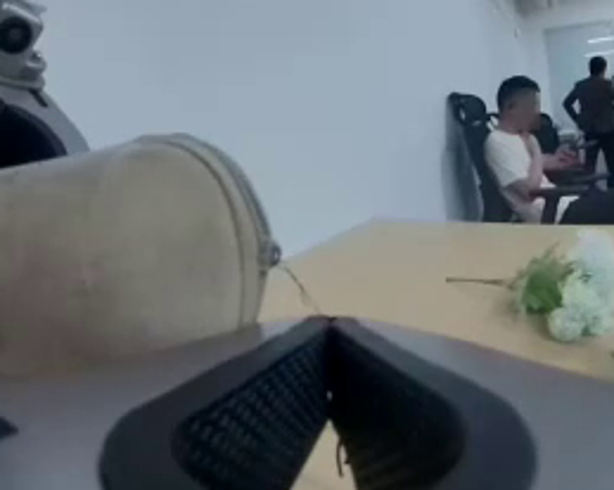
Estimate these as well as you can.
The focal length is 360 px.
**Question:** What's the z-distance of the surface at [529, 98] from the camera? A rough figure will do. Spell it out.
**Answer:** One hundred forty-three centimetres.

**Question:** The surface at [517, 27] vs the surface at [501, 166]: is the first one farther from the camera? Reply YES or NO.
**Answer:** YES.

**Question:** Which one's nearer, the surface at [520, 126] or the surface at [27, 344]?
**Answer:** The surface at [27, 344].

